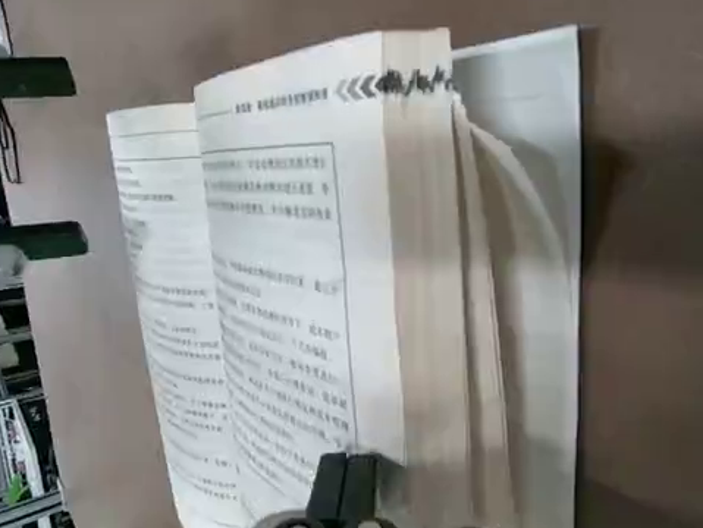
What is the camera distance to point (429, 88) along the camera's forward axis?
0.132m

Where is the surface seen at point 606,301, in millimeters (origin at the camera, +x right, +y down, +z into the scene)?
(61, 9, 132)

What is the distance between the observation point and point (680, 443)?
12.2 centimetres

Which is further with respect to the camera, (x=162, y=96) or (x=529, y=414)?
(x=162, y=96)

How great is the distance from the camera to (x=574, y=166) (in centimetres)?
13.1

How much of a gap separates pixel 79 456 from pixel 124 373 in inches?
20.87

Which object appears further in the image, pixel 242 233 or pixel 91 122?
pixel 91 122

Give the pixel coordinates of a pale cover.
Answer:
[529, 87]

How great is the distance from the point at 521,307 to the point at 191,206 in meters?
0.173

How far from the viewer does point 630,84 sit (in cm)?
12.0

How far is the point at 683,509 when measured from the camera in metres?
0.123

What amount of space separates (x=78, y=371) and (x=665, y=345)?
86.8 cm

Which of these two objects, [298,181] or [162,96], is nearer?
[298,181]

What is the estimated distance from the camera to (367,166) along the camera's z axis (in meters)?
0.138

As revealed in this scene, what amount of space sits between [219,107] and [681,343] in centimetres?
15.2

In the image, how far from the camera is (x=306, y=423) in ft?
0.572

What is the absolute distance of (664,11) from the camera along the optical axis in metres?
0.112

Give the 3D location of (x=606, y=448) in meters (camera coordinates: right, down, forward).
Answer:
(0.064, 0.046, 0.137)
